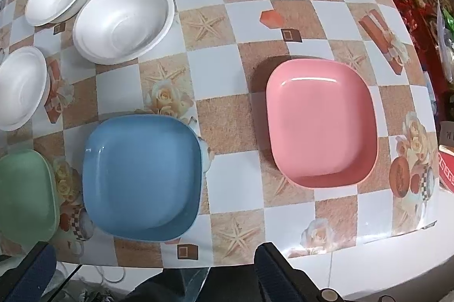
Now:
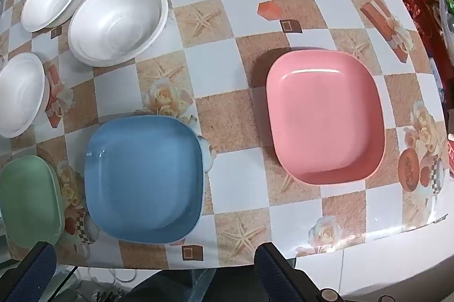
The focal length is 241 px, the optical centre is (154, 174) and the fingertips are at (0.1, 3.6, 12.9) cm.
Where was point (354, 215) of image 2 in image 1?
[346, 218]
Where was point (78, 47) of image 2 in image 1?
[82, 44]
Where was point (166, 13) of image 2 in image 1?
[172, 15]
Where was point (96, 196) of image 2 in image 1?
[93, 193]
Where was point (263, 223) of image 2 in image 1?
[258, 224]
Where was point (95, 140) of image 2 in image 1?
[94, 137]
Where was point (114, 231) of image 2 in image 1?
[110, 228]
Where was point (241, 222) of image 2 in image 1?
[236, 222]
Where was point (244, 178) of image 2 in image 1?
[240, 179]
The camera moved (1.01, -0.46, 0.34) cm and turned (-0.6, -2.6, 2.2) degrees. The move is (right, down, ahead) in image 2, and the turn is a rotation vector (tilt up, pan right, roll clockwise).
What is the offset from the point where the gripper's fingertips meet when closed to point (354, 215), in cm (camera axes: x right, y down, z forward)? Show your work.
In image 1: (346, 218)
Lens distortion: too large to triangulate
Depth ≈ 19.2 cm
Right of the camera ≈ 21.8 cm
Down from the camera ≈ 4.4 cm
Offset = (right, down, depth) - fingertips = (21.8, 4.4, 19.2) - (0.1, 3.6, 12.9) = (21.7, 0.8, 6.3) cm
Would closing now pinch that exact spot? no
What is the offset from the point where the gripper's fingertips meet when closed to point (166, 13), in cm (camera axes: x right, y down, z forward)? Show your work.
In image 1: (172, 15)
Lens distortion: large, but it mostly cancels out here
Corrected for the turn = (172, 15) rotated by (0.6, 2.6, -2.2) degrees = (177, 10)
Disparity in x = 177 - 166 = 11 px
Pixels from centre = 177 - 154 = 23 px
Depth = (focal length · move right - pixels from centre · move ahead) / disparity = (241 · 1.01 - 23 · 0.34) / 11 = (243.41 - 7.82) / 11 = 235.59 / 11 = 21.4 cm
Right of the camera ≈ 1.2 cm
Down from the camera ≈ -17.2 cm
Offset = (right, down, depth) - fingertips = (1.2, -17.2, 21.4) - (0.1, 3.6, 12.9) = (1.1, -20.8, 8.5) cm
Would closing now pinch that exact spot? no
